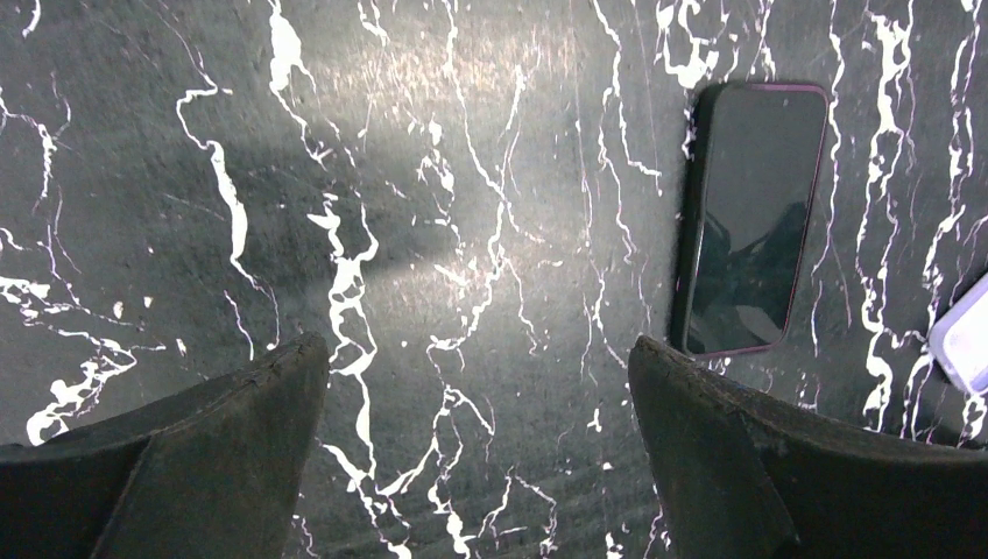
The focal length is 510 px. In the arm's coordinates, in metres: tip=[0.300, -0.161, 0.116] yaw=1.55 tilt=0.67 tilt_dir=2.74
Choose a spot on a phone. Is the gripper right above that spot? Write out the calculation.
Phone: pixel (760, 119)
Where the gripper would land: (421, 270)
Gap right in the image ~ 0.172 m
Gap up in the image ~ 0.072 m
Image right, in the arm's axes = (cos(yaw), sin(yaw)) = (cos(1.55), sin(1.55)) = (0.021, 1.000)
Image up, in the arm's axes = (-sin(yaw), cos(yaw)) = (-1.000, 0.021)
Move = gap right * image right + gap up * image up = 0.172 * (0.021, 1.000) + 0.072 * (-1.000, 0.021) = (-0.068, 0.174) m
New position = tip + move = (0.300, -0.161) + (-0.068, 0.174) = (0.232, 0.013) m
Distance to move = sqrt((-0.068)**2 + 0.174**2) = 0.187 m
Lined up (within 0.02 m)? 0.187 >= 0.02, so no
